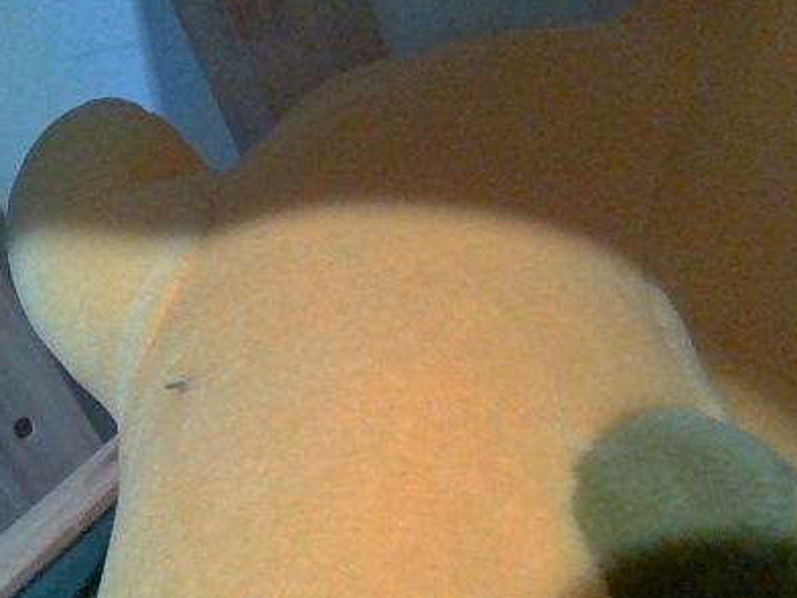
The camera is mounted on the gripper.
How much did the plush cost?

I can't tell from the photo.

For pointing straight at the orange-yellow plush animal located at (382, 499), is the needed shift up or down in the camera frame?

up

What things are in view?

A large orange-yellow plush toy, a fuzzy greenish-gray rounded thing, and some wooden pieces against a bluish background.

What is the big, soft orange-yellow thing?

It looks like a plush toy, seen very close up.

